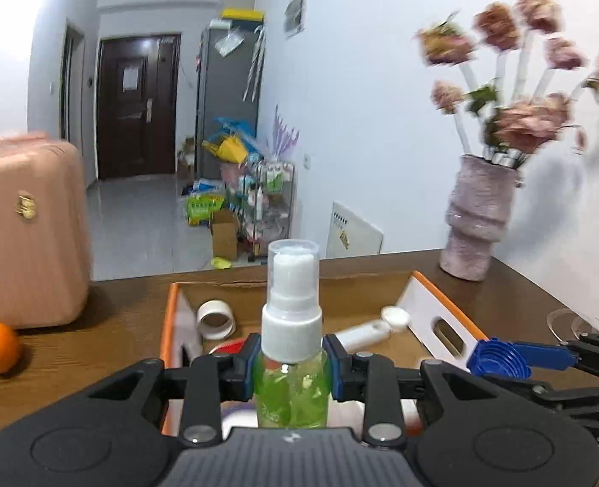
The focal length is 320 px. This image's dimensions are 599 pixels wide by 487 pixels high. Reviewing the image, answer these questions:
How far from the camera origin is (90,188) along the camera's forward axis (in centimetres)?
351.9

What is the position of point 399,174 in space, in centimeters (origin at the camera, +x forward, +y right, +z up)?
(111.0, 36.8, 25.7)

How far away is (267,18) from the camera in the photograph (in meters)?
2.34

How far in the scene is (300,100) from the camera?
6.142 ft

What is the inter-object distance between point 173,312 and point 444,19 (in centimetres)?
109.9

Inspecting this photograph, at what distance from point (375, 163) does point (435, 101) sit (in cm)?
73.3

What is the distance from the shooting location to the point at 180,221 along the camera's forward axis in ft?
8.88

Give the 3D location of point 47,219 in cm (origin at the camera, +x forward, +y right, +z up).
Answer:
(26.9, -27.9, 3.2)

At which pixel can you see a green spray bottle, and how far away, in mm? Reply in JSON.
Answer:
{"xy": [291, 387], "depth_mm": 110}

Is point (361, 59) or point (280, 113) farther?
point (280, 113)

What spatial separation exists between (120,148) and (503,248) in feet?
15.03

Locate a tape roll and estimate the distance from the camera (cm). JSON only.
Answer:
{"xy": [215, 319], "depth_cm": 36.4}

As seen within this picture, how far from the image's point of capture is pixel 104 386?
0.07m

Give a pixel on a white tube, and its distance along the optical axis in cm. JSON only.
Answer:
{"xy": [370, 330], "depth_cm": 38.2}

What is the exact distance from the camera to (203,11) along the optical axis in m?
3.42

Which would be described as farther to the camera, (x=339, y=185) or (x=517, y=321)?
(x=339, y=185)

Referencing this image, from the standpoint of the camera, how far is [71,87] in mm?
2560

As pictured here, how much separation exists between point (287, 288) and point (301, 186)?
6.146ft

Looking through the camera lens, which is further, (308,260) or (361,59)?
(361,59)

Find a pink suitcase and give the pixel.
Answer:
(20,235)

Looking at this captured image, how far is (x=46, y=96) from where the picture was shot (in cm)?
188.1

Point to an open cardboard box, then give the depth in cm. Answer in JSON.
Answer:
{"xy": [168, 315], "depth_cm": 28.9}
